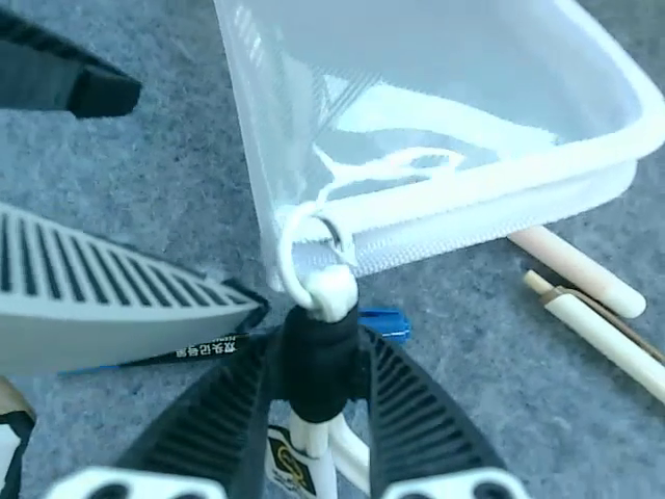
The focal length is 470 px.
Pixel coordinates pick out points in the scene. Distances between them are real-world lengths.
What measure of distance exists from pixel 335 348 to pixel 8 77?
0.102 meters

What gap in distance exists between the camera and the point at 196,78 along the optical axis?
22.0 centimetres

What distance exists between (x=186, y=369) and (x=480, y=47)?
18.2 cm

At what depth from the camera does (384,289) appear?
19.0 cm

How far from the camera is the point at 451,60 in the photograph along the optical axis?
0.203 m

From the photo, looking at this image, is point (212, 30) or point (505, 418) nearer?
point (505, 418)

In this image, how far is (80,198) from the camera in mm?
205

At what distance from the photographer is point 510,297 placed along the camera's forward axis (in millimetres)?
188

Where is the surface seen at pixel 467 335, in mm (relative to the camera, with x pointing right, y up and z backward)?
(48, -33, -184)

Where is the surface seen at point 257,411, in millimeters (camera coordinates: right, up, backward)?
(-18, -33, -95)

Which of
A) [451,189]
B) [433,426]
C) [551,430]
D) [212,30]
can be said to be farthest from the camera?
[212,30]

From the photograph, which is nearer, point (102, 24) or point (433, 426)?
point (433, 426)

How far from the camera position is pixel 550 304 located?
179mm

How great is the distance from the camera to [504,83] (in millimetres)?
198

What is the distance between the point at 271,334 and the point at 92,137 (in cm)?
15.2

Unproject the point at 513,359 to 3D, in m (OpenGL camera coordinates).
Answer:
(0.065, -0.042, -0.182)

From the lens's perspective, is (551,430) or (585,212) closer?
(551,430)

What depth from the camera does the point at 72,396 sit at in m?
0.183

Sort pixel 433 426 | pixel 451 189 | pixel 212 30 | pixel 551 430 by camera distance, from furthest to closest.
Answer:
1. pixel 212 30
2. pixel 551 430
3. pixel 451 189
4. pixel 433 426

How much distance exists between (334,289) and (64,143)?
0.177 meters

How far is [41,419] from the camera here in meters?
0.181

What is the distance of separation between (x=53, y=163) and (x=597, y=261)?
0.780 feet

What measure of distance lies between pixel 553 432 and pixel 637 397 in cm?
3.5
